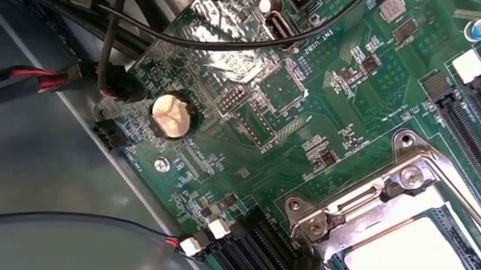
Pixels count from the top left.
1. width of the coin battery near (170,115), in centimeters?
2 centimeters.
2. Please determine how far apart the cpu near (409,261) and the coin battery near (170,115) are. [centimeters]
12 centimeters.
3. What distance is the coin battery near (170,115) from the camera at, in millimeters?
157 millimeters.
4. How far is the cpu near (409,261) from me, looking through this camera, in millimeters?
145 millimeters.
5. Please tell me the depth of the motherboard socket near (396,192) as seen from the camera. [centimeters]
14 centimeters.
